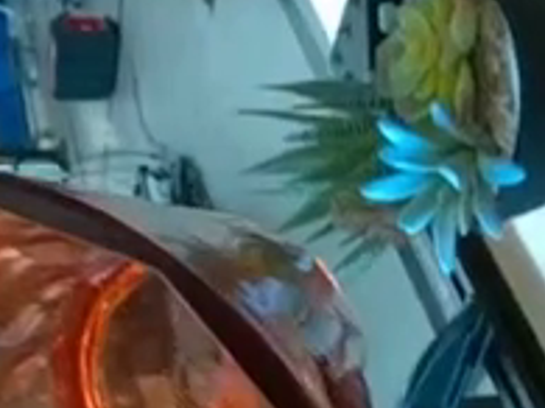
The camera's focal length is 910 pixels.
Input: Along the viewing direction, how far away is the potted plant @ (465, 65)?
1: 0.13 meters
2: 0.34 meters
3: 0.21 meters
Output: 2: 0.34 meters
Input: What's the z-distance of the spot at pixel (347, 99) from the camera?
1: 0.39 meters
2: 0.75 meters
Output: 1: 0.39 meters
Input: When you look at this photo, can you tell me which of the two, the spot at pixel (60, 51) or the spot at pixel (197, 29), is positioned farther away from the camera that took it?
1: the spot at pixel (60, 51)
2: the spot at pixel (197, 29)
Output: 1: the spot at pixel (60, 51)
Input: What is the true 3D distance from the spot at pixel (347, 99) to the spot at pixel (197, 29)?
1: 3.46 meters
2: 1.80 meters
Output: 1: 3.46 meters
Input: Guess how far the spot at pixel (236, 199) is from the lens.
1: 7.64 meters
2: 3.50 meters
3: 16.68 meters
Output: 2: 3.50 meters
Input: distance camera the spot at pixel (224, 85)
1: 3.50 meters
2: 2.48 meters
3: 6.98 meters
4: 4.94 meters
Output: 1: 3.50 meters
Input: Of the spot at pixel (57, 107) and the spot at pixel (205, 93), which has the smaller depth?
1: the spot at pixel (57, 107)
2: the spot at pixel (205, 93)
Output: 2: the spot at pixel (205, 93)
